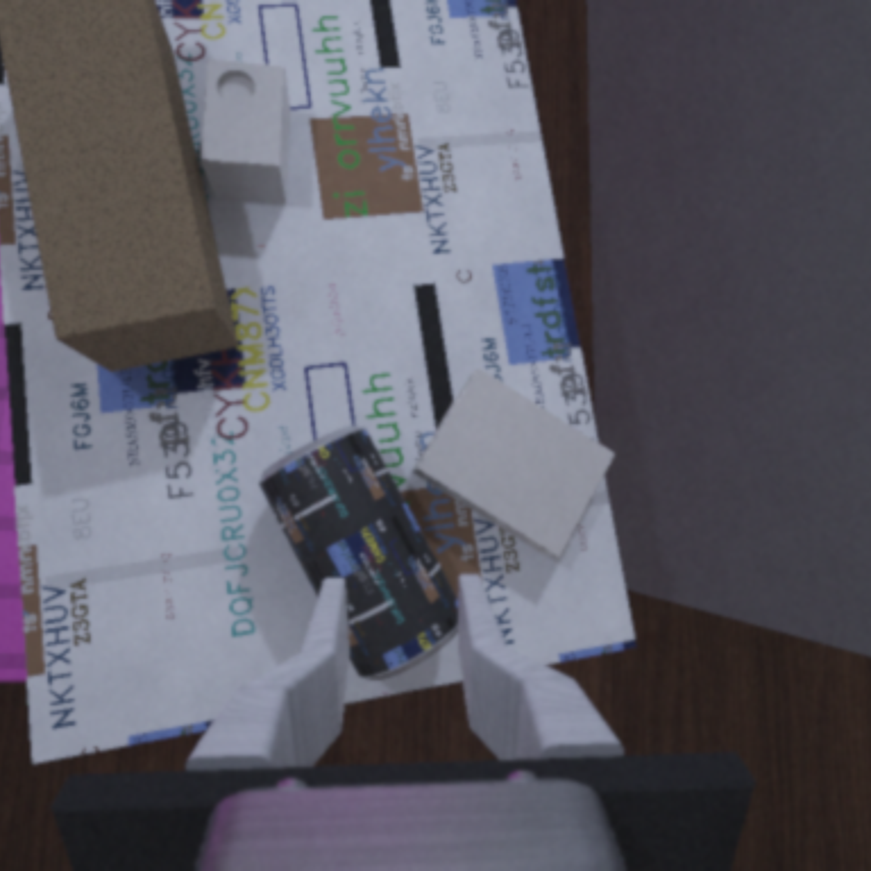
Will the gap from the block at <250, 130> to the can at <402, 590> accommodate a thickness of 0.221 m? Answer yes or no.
no
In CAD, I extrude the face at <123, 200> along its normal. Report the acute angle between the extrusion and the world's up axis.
about 0 degrees
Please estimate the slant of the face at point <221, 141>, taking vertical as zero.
about 90 degrees
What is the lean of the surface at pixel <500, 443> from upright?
about 90 degrees
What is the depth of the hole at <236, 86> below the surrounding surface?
about 0.005 m
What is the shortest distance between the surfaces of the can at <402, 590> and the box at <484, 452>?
about 0.016 m
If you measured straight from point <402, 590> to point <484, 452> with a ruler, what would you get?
about 0.098 m
